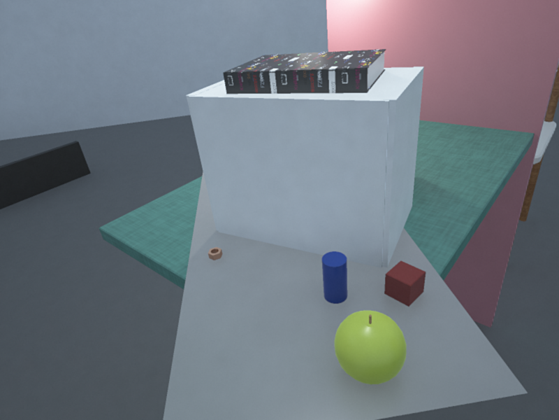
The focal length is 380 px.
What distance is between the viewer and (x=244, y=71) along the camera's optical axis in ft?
1.657

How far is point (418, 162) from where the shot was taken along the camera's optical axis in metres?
0.823

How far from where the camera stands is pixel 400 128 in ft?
1.512

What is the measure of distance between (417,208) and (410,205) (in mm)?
22

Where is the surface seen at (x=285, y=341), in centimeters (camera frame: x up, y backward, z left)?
(-15.4, -44.0, -0.7)

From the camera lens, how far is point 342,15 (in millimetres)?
1074

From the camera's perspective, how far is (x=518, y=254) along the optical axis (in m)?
1.511

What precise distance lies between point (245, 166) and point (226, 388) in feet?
0.985

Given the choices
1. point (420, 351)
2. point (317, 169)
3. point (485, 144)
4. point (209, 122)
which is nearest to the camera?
point (420, 351)

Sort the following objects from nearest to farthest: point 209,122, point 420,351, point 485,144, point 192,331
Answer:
point 420,351, point 192,331, point 209,122, point 485,144

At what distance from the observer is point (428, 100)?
40.32 inches

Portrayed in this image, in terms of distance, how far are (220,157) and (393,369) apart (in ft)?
1.231

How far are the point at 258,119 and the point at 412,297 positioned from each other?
0.304m

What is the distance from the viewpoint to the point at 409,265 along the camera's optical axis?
0.480 metres

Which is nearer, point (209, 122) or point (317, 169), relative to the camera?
point (317, 169)

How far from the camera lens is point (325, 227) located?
1.790ft

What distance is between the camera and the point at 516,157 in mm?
794

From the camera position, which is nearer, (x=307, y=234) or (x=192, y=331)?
(x=192, y=331)

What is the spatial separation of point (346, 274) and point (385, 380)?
138mm

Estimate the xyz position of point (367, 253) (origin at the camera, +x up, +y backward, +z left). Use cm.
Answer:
(-6.1, -53.3, -12.6)

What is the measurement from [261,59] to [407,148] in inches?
10.15

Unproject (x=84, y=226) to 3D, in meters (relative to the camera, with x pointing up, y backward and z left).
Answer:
(-0.091, -2.082, 1.084)
